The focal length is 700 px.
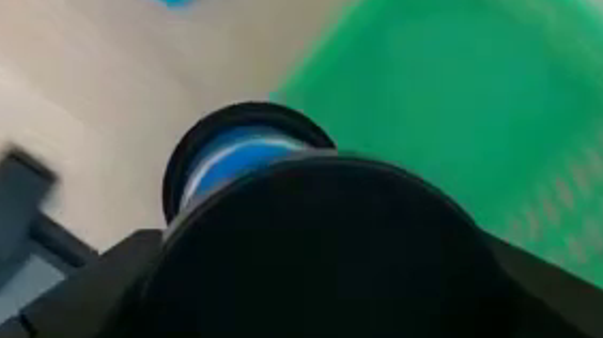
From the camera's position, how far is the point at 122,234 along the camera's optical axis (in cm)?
28.7

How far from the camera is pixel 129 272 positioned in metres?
0.09

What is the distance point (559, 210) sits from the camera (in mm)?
262

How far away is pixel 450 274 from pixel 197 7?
0.18 metres

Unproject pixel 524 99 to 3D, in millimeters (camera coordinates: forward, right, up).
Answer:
(250, 78, 25)

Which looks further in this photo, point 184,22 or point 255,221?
point 184,22

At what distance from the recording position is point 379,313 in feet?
0.28

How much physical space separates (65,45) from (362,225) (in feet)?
0.66

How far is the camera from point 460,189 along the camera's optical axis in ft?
0.87

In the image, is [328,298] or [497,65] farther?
[497,65]

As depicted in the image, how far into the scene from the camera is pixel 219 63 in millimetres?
253

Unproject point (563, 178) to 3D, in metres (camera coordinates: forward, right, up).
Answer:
(0.259, 0.093, -0.003)

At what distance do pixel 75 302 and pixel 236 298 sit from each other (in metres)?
0.02

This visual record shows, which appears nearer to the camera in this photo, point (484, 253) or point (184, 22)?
point (484, 253)

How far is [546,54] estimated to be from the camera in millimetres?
244

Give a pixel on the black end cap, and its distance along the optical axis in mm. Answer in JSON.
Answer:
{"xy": [313, 311], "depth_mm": 86}

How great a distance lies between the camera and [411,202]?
0.280 ft
